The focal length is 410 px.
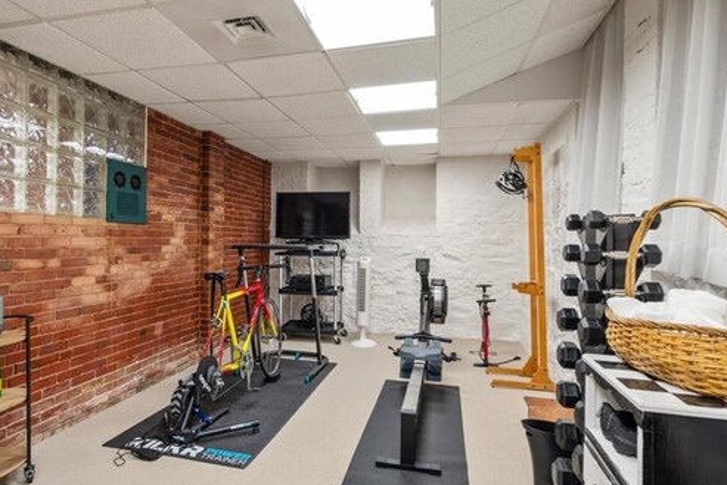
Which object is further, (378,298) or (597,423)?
(378,298)

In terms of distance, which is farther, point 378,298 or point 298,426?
point 378,298

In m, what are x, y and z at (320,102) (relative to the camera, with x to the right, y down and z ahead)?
(-0.39, -1.22, 3.54)

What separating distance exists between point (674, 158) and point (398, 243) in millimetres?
4359

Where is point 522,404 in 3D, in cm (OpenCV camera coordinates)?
(132, 137, 353)

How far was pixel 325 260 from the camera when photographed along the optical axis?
6177 mm

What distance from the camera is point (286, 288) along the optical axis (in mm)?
5525

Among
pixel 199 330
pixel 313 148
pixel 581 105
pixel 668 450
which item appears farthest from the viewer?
pixel 313 148

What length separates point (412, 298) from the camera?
6034 mm

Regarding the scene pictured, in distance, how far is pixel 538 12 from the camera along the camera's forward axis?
2.42 meters

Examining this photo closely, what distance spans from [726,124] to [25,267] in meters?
3.57

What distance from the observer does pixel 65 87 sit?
108 inches

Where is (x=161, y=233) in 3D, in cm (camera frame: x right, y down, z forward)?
(-198, -9, 382)

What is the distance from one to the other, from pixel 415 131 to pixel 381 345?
2751 millimetres

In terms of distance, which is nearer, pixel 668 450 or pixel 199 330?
pixel 668 450

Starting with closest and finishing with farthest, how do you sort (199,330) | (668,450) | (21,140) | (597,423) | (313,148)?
(668,450)
(597,423)
(21,140)
(199,330)
(313,148)

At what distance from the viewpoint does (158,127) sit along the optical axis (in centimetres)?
376

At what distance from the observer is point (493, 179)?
19.0 feet

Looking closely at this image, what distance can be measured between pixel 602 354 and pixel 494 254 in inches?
168

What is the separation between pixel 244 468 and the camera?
2.39 m

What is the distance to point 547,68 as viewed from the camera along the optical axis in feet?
10.9

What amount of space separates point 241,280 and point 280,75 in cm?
182

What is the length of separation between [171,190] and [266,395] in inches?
87.3
